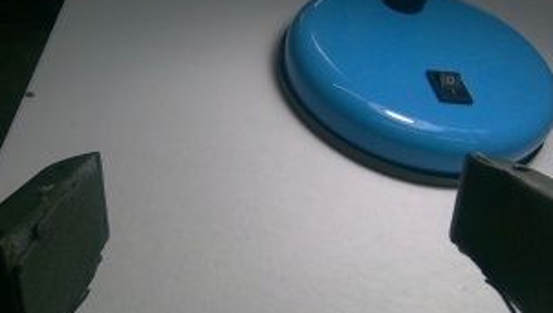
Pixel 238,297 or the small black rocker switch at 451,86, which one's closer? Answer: Closer: pixel 238,297
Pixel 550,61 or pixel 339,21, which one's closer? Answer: Closer: pixel 339,21
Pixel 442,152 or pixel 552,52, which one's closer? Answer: Closer: pixel 442,152
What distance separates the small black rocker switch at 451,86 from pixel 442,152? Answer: approx 3.5 cm
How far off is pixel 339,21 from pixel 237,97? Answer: Best guess: 6.9 cm.
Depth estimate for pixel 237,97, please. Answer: Depth: 19.7 cm.
